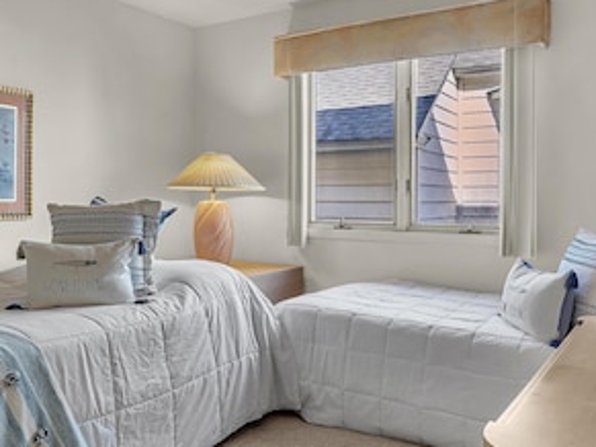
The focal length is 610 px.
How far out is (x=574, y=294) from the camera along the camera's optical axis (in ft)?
8.45

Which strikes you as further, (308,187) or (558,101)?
(308,187)

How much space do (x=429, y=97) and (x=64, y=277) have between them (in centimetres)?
248

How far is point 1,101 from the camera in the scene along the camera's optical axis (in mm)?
3196

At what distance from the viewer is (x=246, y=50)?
4444 mm

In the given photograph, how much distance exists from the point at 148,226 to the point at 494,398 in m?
1.68

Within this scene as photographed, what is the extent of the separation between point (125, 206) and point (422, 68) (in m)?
2.10

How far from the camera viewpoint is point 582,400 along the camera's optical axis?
1.13 m

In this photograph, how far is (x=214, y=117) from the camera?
4.60 m

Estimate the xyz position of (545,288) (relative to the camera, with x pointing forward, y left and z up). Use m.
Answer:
(2.62, -1.00, -0.26)

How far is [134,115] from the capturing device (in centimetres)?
411

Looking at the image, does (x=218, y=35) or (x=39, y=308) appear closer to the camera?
(x=39, y=308)

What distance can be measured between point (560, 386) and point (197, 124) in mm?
3843

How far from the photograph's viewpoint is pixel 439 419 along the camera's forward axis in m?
2.77

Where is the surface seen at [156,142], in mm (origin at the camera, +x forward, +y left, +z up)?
(4316, 1029, 587)

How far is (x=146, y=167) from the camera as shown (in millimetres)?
4230

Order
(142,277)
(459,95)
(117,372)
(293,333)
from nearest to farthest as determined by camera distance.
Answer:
(117,372) → (142,277) → (293,333) → (459,95)

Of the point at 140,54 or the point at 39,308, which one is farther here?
the point at 140,54

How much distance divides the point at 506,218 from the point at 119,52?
8.68 ft

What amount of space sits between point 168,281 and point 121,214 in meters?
0.39

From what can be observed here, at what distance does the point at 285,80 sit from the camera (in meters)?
4.30

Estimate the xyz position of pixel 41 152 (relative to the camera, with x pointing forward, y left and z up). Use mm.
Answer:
(3471, 1513, 418)

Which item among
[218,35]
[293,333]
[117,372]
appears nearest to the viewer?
[117,372]
